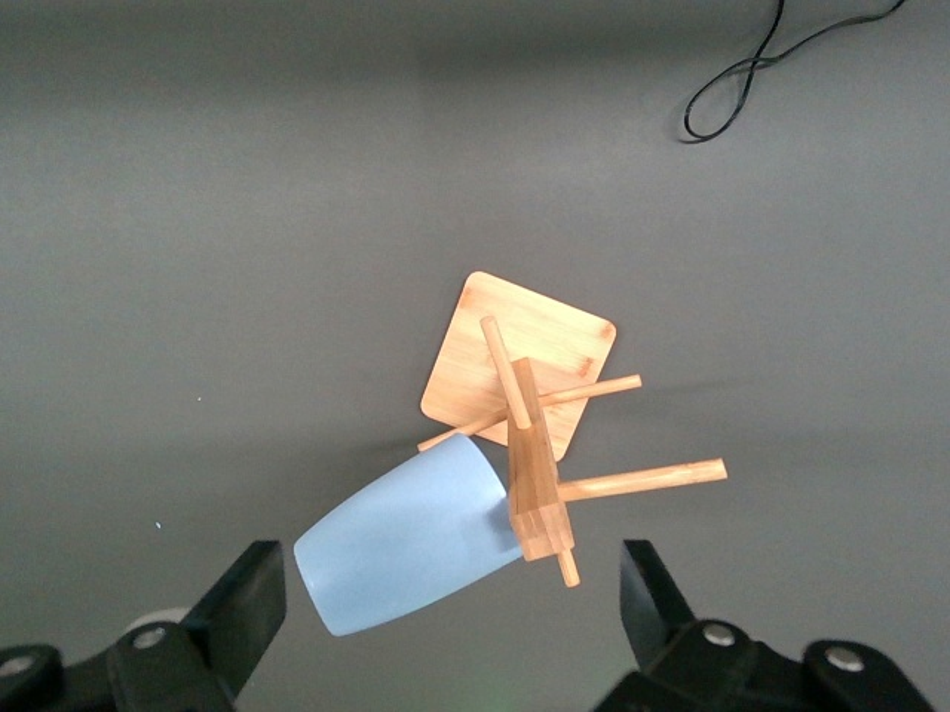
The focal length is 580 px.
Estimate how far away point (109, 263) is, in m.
0.597
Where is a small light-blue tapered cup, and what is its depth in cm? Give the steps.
Position in the image: (426, 530)
Endpoints: (307, 587), (504, 489)
Span in pixels = √((504 - 307)² + (587 - 489)²) = 220 px
Real span ≈ 10.9 cm
Depth = focal length · real span / span in pixels = 580 · 10.9 / 220 = 28.7 cm
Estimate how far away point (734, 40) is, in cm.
54.5
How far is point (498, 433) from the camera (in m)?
0.617
